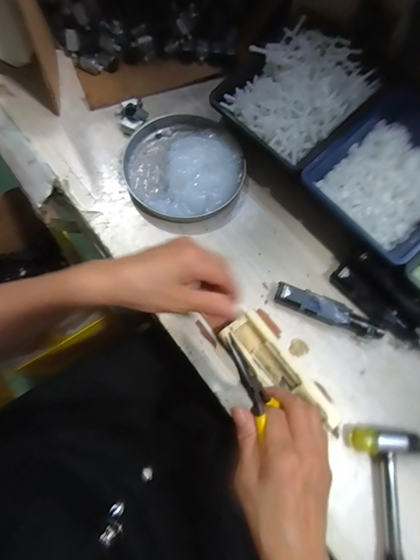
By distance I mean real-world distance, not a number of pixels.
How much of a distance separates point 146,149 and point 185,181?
0.245ft

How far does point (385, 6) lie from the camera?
366mm

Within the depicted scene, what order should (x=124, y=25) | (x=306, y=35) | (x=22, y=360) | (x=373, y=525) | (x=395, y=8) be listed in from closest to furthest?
(x=373, y=525), (x=395, y=8), (x=306, y=35), (x=124, y=25), (x=22, y=360)

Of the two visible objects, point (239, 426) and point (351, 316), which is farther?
point (351, 316)

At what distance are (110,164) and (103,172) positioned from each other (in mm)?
14

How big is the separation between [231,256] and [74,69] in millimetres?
343

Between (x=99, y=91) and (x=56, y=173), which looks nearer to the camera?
(x=56, y=173)

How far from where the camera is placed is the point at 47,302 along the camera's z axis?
270mm

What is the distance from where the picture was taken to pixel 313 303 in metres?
0.37

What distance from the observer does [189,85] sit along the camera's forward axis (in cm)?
47.5

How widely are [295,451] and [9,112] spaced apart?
1.683 feet

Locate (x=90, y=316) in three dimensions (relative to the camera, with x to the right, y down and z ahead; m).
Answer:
(-0.247, 0.076, 0.707)

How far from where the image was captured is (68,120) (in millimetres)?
449

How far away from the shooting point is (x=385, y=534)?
31.2 cm

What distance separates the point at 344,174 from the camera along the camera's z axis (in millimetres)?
407

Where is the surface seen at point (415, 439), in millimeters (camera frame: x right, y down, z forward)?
(200, 156, 334)

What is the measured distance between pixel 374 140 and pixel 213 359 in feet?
1.05

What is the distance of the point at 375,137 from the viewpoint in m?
0.41

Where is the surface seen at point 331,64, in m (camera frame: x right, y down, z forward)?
(0.142, -0.250, 0.398)

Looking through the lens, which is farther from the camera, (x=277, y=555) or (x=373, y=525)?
(x=373, y=525)

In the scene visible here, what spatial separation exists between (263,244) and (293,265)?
43 mm

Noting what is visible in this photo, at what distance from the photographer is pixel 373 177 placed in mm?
409

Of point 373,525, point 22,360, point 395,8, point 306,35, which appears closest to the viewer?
point 373,525
